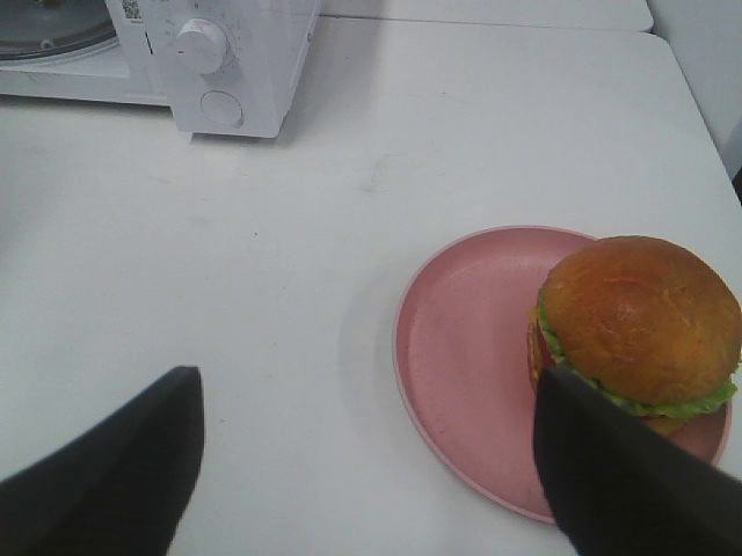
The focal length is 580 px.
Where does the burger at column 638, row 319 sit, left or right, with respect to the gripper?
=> right
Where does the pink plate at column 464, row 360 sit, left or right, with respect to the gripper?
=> right
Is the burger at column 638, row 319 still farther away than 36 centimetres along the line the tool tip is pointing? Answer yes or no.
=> no
